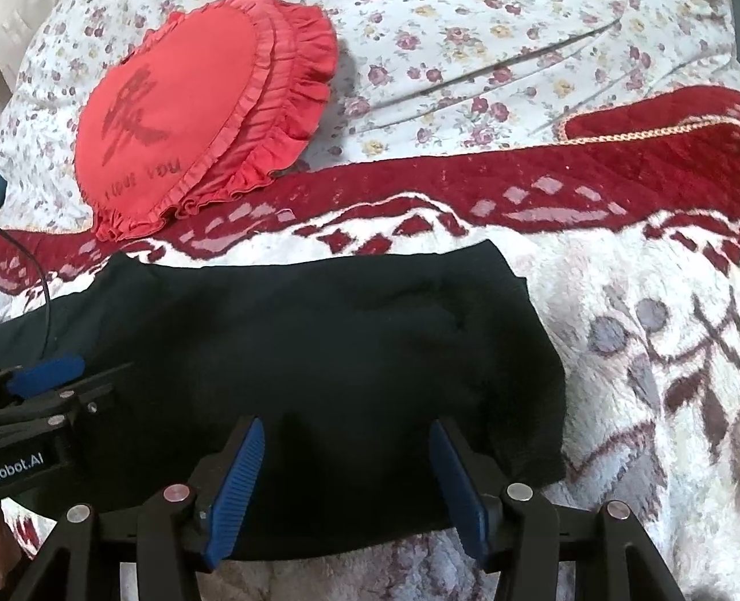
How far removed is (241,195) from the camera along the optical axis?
0.331 meters

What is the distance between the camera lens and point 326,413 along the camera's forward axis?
13.8 centimetres

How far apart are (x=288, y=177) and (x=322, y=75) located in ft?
0.419

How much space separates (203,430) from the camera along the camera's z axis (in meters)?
0.145

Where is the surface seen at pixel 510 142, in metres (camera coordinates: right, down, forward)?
(0.169, -0.190, 0.369)

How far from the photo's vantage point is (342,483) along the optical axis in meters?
0.125

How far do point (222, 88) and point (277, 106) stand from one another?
0.216 ft

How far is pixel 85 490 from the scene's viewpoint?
5.01 inches

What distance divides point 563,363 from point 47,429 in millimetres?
213

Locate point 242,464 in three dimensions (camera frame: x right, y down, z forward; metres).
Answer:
(-0.035, 0.045, 0.086)

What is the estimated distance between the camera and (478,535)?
0.206ft

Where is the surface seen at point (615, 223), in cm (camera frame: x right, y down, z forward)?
(17.4, -5.8, 20.2)

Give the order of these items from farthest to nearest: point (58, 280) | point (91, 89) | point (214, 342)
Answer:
point (91, 89) > point (58, 280) > point (214, 342)

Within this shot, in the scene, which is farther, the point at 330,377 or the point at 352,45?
the point at 352,45

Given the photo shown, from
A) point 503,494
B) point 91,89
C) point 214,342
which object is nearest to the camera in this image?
point 503,494

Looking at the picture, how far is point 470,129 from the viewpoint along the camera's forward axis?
0.386m

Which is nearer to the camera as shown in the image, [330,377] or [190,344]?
[330,377]

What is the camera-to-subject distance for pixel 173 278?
0.760 ft

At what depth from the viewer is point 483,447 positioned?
12.0cm

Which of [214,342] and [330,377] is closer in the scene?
[330,377]

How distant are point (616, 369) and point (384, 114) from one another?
37.7cm

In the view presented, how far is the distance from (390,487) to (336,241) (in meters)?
0.168

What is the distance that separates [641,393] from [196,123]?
427 millimetres
